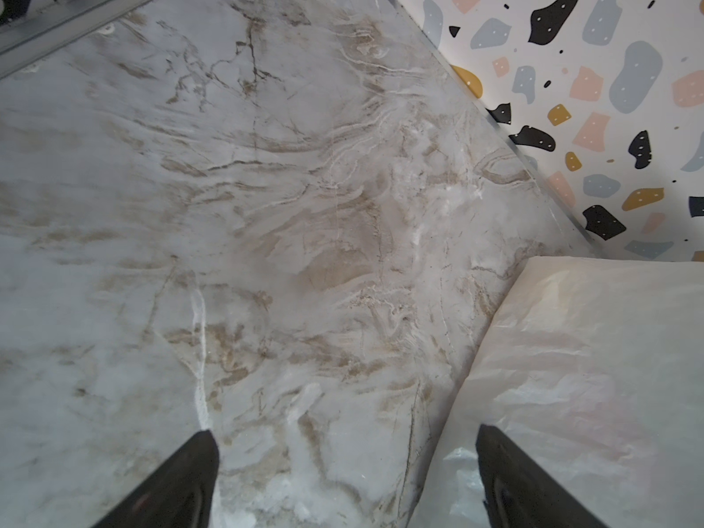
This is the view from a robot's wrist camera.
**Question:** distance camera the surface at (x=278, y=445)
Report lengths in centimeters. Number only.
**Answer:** 18.8

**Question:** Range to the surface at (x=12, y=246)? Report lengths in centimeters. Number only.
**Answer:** 15.9

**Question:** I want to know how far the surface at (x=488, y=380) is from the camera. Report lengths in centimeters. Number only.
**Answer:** 24.5

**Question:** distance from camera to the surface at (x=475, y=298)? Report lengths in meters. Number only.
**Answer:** 0.288

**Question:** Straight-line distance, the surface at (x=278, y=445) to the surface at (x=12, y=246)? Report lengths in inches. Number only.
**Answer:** 7.2

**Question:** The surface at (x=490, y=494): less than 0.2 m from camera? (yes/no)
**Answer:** Yes.

